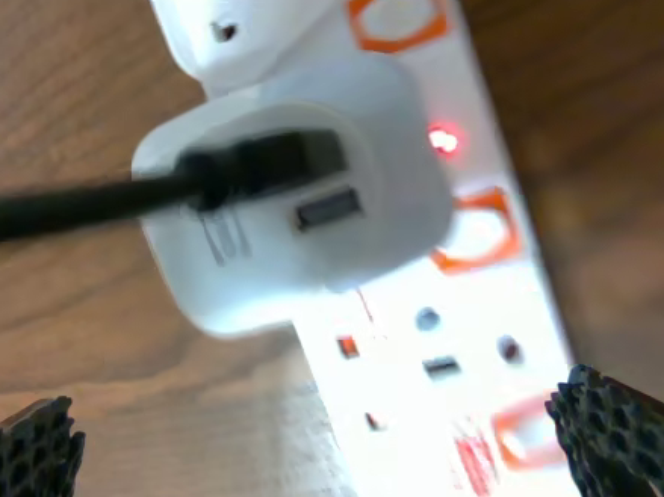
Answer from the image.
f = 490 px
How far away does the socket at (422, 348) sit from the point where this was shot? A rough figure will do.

Approx. 5 in.

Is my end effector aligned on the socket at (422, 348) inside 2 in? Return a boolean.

True

